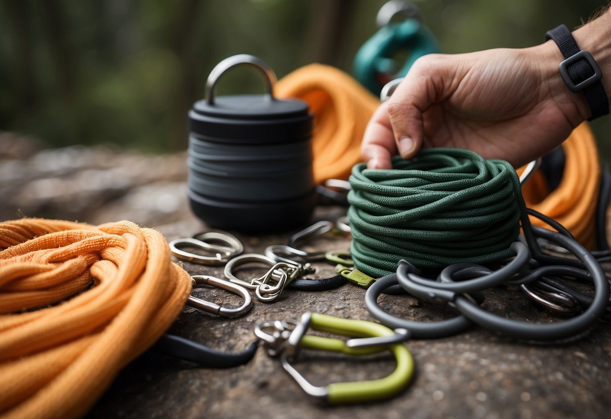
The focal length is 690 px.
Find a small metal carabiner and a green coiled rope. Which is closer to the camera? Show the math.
Small metal carabiner: pixel (357, 346), depth ≈ 35.0 cm
Green coiled rope: pixel (434, 211), depth ≈ 39.8 cm
Depths: 35.0 < 39.8
Answer: small metal carabiner
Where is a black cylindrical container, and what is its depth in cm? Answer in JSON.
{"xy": [250, 157], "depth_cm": 52.2}
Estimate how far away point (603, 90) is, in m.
0.457
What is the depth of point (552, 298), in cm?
39.6
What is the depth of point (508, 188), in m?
0.409
